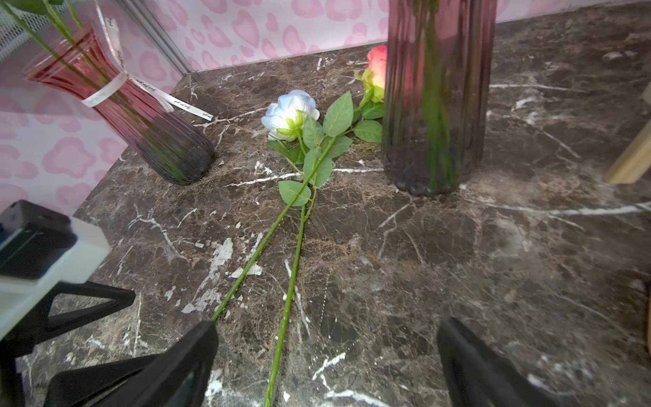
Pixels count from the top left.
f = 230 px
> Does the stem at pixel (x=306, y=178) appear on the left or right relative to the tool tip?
left
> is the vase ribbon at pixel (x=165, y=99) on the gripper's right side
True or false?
false
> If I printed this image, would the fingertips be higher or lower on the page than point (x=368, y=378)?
higher
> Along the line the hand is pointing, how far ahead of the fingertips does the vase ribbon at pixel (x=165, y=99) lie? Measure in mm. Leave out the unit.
321
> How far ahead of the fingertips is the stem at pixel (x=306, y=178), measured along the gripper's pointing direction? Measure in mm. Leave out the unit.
240
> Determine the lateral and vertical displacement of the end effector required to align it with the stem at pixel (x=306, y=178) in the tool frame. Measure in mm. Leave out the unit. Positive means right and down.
[-26, 26]
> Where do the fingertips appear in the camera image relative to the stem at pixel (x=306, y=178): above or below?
below
